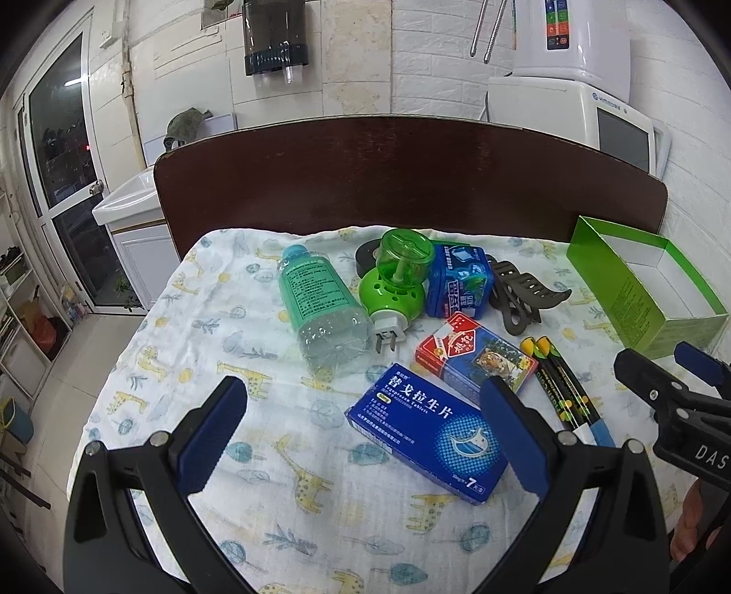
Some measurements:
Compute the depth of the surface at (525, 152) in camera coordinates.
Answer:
0.264 m
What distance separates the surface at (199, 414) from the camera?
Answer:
0.076 m
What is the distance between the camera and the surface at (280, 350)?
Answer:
0.237 m
